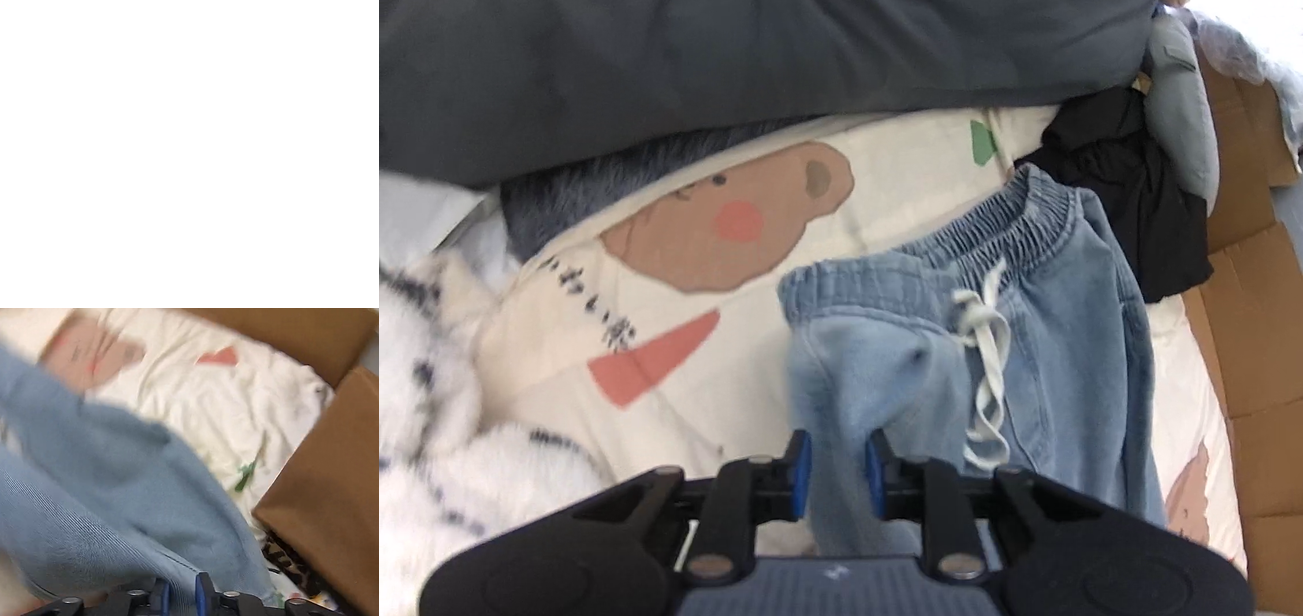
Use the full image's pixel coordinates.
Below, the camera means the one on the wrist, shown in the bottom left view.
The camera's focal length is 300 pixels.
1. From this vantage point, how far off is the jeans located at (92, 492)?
around 363 millimetres
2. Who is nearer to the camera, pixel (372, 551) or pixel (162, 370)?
pixel (372, 551)
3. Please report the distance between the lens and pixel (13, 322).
around 541 millimetres
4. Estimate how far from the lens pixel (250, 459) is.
around 423 millimetres
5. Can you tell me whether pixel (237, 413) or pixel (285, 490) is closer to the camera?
pixel (285, 490)
